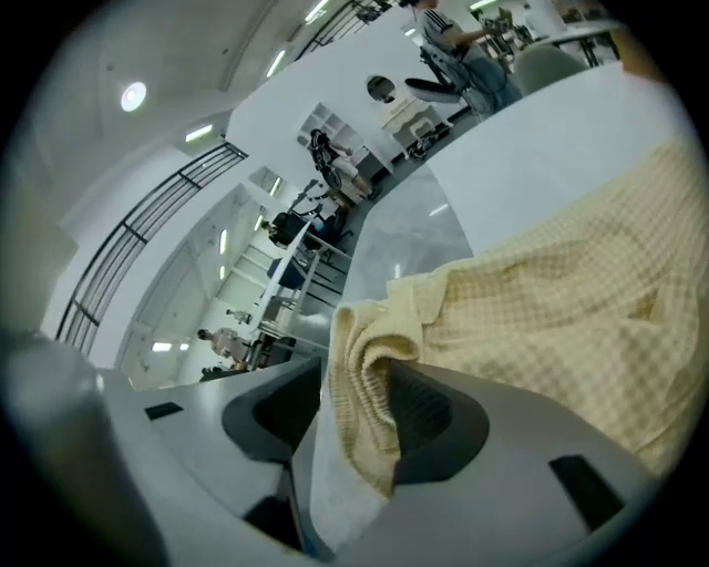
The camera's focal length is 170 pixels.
> If I drew a straight line from the spot at pixel (315, 179) to the spot at pixel (335, 152), how long would it be?
a. 0.7 m
b. 1.2 m
b. 1.2 m
> whats closer to the camera the spot at pixel (335, 152) or the spot at pixel (315, 179)
a. the spot at pixel (335, 152)
b. the spot at pixel (315, 179)
a. the spot at pixel (335, 152)
> Depth order question: does the spot at pixel (335, 140) come after the spot at pixel (438, 165) going away from the camera?
a. No
b. Yes
b. Yes
> Compute the depth of the spot at pixel (464, 166) in camera coordinates.
a. 0.1 m
b. 0.2 m
b. 0.2 m
